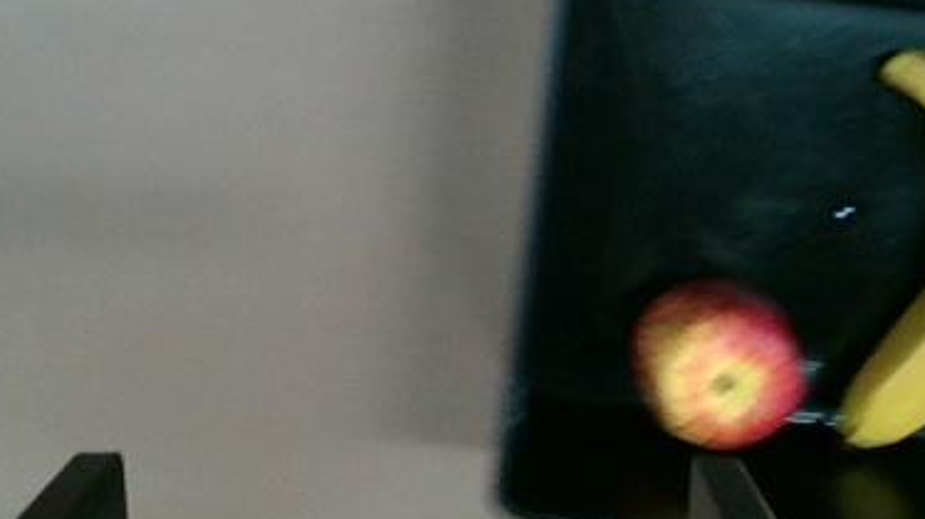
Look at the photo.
**the depth at the apple at (716, 352)?**
41.6 cm

**For a two-finger grasp, how wide is the apple at (716, 352)?**
7.2 cm

